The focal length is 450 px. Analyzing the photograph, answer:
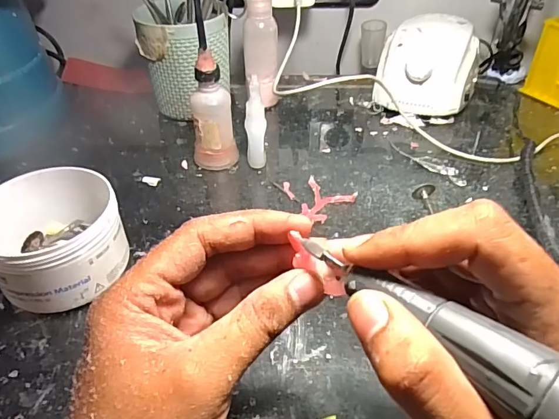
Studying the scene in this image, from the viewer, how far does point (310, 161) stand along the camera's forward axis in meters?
0.448

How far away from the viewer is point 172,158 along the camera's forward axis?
45.3 cm

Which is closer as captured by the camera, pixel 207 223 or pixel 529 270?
pixel 529 270

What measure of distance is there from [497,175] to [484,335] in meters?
0.336

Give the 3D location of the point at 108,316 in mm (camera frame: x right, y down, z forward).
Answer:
(-66, 41, 173)

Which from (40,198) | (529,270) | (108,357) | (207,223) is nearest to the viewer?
(529,270)

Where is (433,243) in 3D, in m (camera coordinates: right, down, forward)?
(0.050, 0.011, 0.146)

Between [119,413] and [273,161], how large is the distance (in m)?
0.317

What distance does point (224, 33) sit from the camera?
1.525 ft

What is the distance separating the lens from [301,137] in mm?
482

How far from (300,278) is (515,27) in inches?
18.90

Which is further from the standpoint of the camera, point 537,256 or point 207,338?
point 207,338

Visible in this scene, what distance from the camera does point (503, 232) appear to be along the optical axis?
5.42 inches

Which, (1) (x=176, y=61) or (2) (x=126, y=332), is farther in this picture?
(1) (x=176, y=61)

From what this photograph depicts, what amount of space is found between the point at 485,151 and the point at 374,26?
0.210 metres

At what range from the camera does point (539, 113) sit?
1.703 ft

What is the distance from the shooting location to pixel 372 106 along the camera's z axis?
1.718 ft

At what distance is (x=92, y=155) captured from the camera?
1.486 ft

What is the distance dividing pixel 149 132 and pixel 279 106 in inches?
6.03

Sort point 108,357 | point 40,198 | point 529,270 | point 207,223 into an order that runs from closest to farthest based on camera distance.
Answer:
point 529,270, point 108,357, point 207,223, point 40,198

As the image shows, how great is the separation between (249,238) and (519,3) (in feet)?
1.579

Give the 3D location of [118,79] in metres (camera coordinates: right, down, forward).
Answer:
(-0.206, -0.167, 0.575)

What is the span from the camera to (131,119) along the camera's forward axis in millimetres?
515
